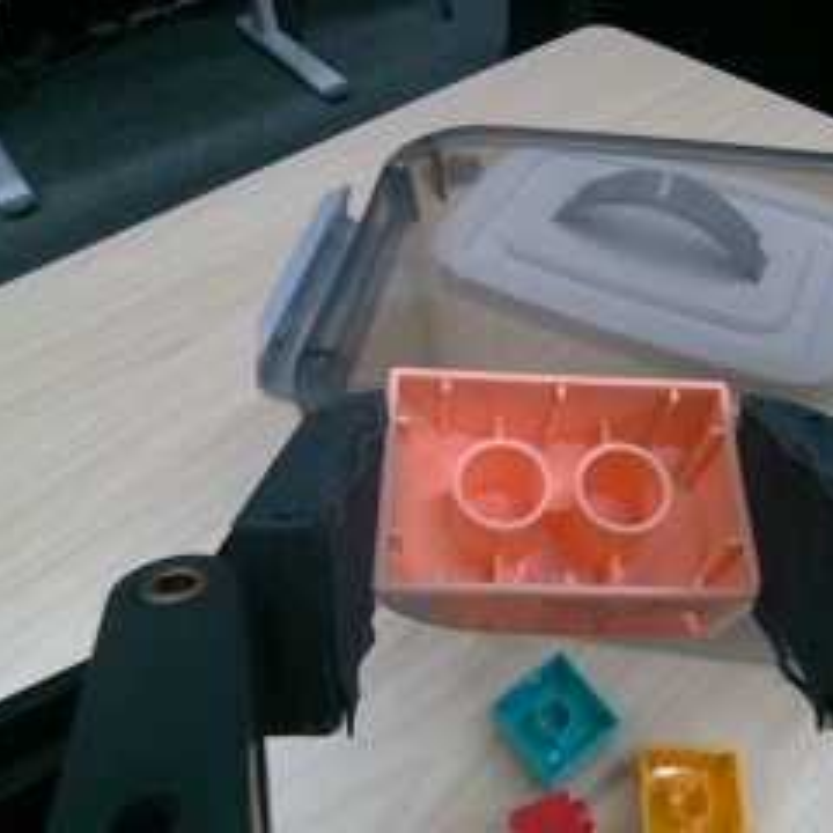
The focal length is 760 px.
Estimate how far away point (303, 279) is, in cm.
24.6
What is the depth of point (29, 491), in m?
0.338
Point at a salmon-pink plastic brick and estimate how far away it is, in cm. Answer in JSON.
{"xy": [564, 529], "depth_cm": 10.1}
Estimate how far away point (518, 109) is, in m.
0.554
